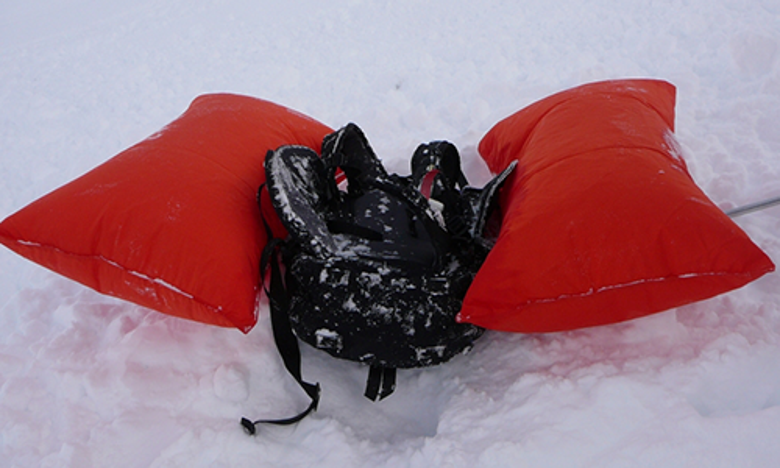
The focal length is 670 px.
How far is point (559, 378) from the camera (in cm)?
99.2
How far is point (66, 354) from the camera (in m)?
1.129
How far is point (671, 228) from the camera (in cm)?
92.7
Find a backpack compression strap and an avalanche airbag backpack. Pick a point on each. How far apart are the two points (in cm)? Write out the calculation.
Backpack compression strap: at (280, 329), depth ≈ 107.0 cm
Avalanche airbag backpack: at (373, 255), depth ≈ 108.5 cm
Difference in the image plane ≈ 19.1 cm
Depth difference = 108.5 − 107.0 = 1.5 cm
Straight-line distance = √(difference in the image plane² + depth difference²) = √(19.1² + 1.5²) = 19.2 cm
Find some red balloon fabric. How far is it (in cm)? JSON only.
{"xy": [602, 217], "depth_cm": 95.1}
